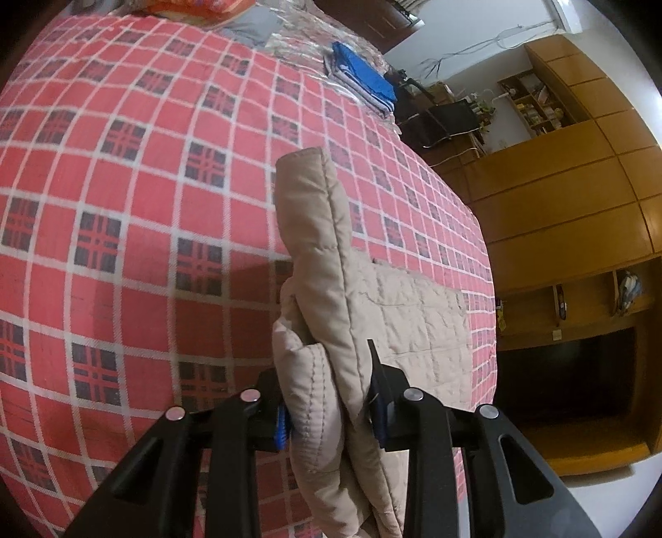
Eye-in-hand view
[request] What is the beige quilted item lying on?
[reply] It is lying on the red checked bedcover.
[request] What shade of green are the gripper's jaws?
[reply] They aren't green; they're black.
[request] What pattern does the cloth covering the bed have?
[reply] Checks with pale grid lines
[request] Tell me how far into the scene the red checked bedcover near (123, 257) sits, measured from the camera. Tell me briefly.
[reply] Roughly 14.8 cm from the viewpoint.
